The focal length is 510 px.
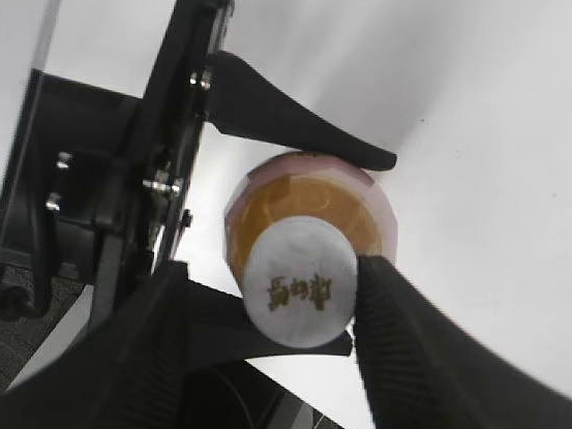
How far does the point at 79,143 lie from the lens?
0.508 ft

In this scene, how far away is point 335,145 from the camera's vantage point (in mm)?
182

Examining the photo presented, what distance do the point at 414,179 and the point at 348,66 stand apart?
3.38 inches

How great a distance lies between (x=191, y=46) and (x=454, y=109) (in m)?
0.203

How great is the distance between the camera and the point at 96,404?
6.7 centimetres

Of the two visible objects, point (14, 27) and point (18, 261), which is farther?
point (18, 261)

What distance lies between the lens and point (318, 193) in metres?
0.166

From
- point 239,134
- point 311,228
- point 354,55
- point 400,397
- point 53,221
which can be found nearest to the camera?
point 400,397

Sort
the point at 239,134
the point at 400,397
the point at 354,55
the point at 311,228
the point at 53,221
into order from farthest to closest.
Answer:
the point at 354,55 → the point at 239,134 → the point at 53,221 → the point at 311,228 → the point at 400,397

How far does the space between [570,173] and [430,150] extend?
87 mm

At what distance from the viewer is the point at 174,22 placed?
17.8 cm

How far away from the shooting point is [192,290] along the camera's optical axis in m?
0.190

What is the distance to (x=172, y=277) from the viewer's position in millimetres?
105

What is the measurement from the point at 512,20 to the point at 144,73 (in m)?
0.239

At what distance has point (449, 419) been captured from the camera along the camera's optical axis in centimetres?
6.5

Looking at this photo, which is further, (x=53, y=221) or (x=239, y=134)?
(x=239, y=134)

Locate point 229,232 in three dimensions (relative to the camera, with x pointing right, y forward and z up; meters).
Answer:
(-0.020, 0.180, -0.006)

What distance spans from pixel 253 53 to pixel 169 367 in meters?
0.268

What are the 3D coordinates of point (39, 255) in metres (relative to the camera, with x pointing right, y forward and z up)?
(-0.076, 0.158, -0.013)

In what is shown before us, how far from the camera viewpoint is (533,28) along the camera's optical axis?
0.313 meters

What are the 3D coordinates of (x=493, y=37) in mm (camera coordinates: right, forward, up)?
(129, 316, 110)

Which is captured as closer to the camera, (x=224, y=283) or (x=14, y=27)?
(x=14, y=27)

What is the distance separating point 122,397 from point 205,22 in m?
0.147
